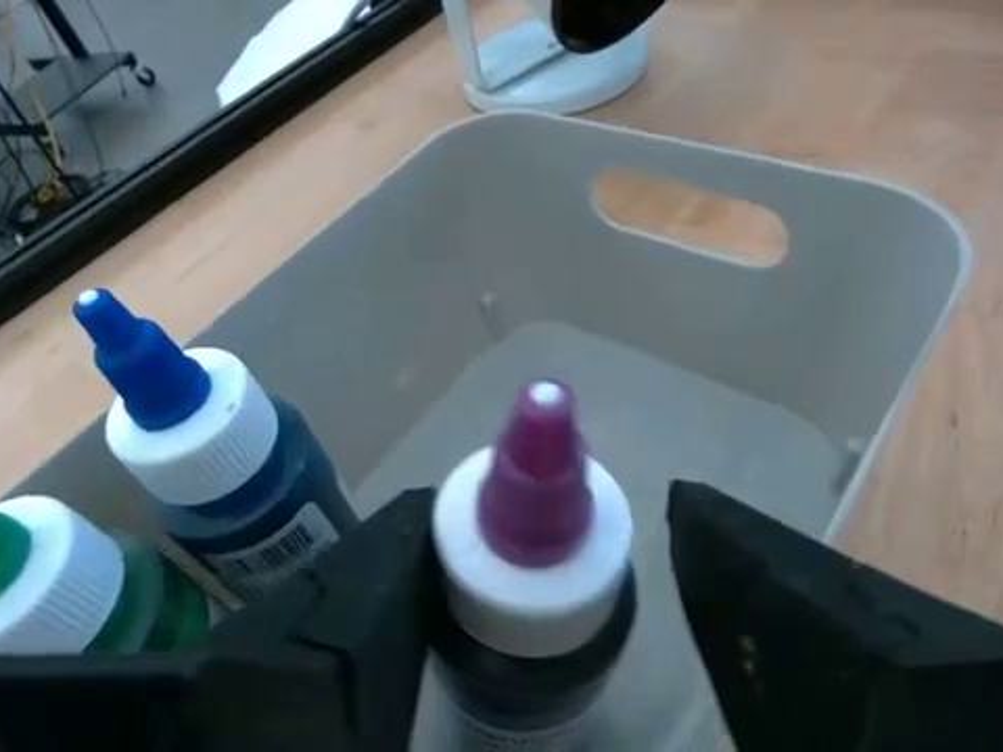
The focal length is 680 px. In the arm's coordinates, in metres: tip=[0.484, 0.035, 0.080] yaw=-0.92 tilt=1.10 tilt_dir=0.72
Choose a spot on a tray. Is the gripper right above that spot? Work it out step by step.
Tray: pixel (899, 230)
Going straight down, the gripper lands at: (574, 687)
Gap right in the picture ~ 0.082 m
Gap up in the picture ~ 0.067 m
Picture right, in the arm's axes = (cos(yaw), sin(yaw)) = (cos(-0.92), sin(-0.92)) = (0.606, -0.796)
Picture up, in the arm's axes = (-sin(yaw), cos(yaw)) = (0.796, 0.606)
Move = gap right * picture right + gap up * picture up = 0.082 * (0.606, -0.796) + 0.067 * (0.796, 0.606) = (0.103, -0.025) m
Target = tip + move = (0.484, 0.035) + (0.103, -0.025) = (0.587, 0.010) m
Distance to move = sqrt(0.103**2 + (-0.025)**2) = 0.106 m
Lined up (within 0.02 m)? 0.106 >= 0.02, so no
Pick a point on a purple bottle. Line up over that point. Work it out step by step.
Purple bottle: pixel (533, 523)
Going straight down, the gripper lands at: (574, 687)
Gap right in the picture ~ -0.001 m
Gap up in the picture ~ -0.017 m, ignoring height (the point only appears above the landing spot because of the viewpoint)
Picture right, in the arm's axes = (cos(yaw), sin(yaw)) = (cos(-0.92), sin(-0.92)) = (0.606, -0.796)
Picture up, in the arm's axes = (-sin(yaw), cos(yaw)) = (0.796, 0.606)
Move = gap right * picture right + gap up * picture up = -0.001 * (0.606, -0.796) + (-0.017) * (0.796, 0.606) = (-0.014, -0.010) m
Target = tip + move = (0.484, 0.035) + (-0.014, -0.010) = (0.470, 0.025) m
Distance to move = sqrt((-0.014)**2 + (-0.010)**2) = 0.017 m
Lined up already (within 0.02 m)? 0.017 < 0.02, so yes
